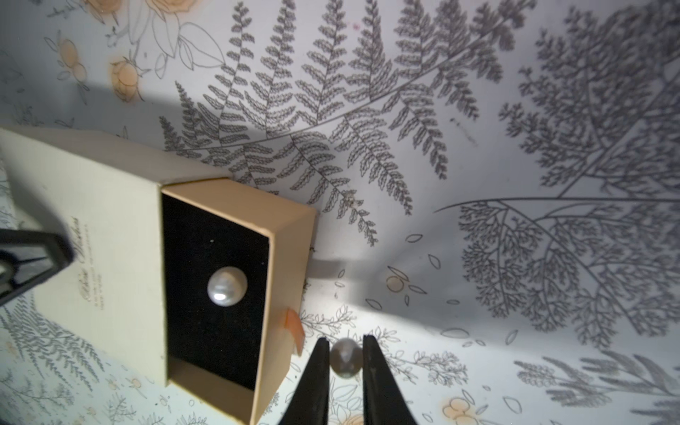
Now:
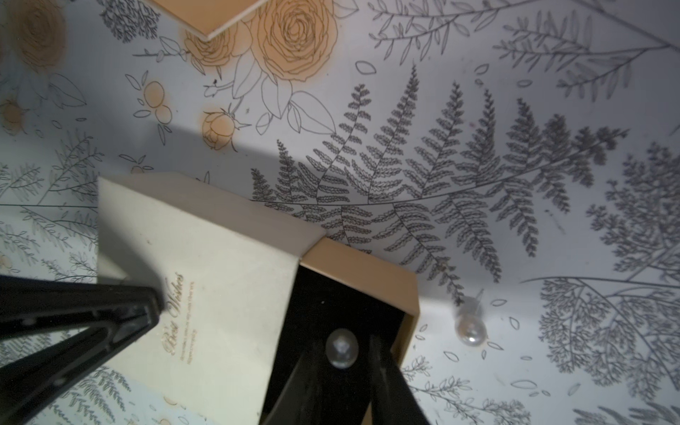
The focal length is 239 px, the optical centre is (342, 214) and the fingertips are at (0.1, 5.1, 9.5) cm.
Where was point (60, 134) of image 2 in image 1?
[9, 109]
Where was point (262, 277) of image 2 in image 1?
[135, 210]
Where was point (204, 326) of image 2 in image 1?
[104, 269]
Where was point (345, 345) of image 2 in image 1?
[227, 281]
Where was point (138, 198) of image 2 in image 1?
[26, 142]
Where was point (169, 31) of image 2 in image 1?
out of view
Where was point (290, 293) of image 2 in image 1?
[161, 224]
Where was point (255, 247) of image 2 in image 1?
[120, 179]
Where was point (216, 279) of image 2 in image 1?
[101, 218]
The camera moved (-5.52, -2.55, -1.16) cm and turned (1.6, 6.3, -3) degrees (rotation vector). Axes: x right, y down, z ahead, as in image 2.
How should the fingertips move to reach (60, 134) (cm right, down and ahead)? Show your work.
In image 1: (9, 109)
Lens distortion: small
With the camera's turn undone = (9, 109) rotated by (-1.6, -6.3, 3) degrees = (-69, 77)
Shift in x = -69 − 60 = -129 px
Pixels from centre = -69 − 342 = -411 px
Depth = (focal length × move right − pixels from centre × move ahead) / shift = (239 × (-5.52) − (-411) × (-1.16)) / (-129) = (-1319.28 − 476.76) / (-129) = -1796.04 / (-129) = 13.9 cm
Right of the camera ≈ -16.5 cm
Down from the camera ≈ -4.4 cm
Offset = (right, down, depth) − fingertips = (-16.5, -4.4, 13.9) − (0.1, 5.1, 9.5) = (-16.6, -9.5, 4.4) cm
Would the fingertips close on that exact spot? no
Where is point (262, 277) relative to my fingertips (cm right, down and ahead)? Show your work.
In image 1: (135, 210)
Lens distortion: small
With the camera's turn undone = (135, 210) rotated by (-1.6, -6.3, 3) degrees = (85, 204)
Shift in x = 85 − 262 = -177 px
Pixels from centre = 85 − 342 = -257 px
Depth = (focal length × move right − pixels from centre × move ahead) / shift = (239 × (-5.52) − (-257) × (-1.16)) / (-177) = (-1319.28 − 298.12) / (-177) = -1617.4 / (-177) = 9.1 cm
Right of the camera = (x − centre x) × depth / focal length = (262 − 342) × 9.1 / 239 = -3.0 cm
Down from the camera = (y − centre y) × depth / focal length = (277 − 214) × 9.1 / 239 = 2.4 cm
Offset = (right, down, depth) − fingertips = (-3.0, 2.4, 9.1) − (0.1, 5.1, 9.5) = (-3.1, -2.7, -0.4) cm
Would the fingertips close on that exact spot? no
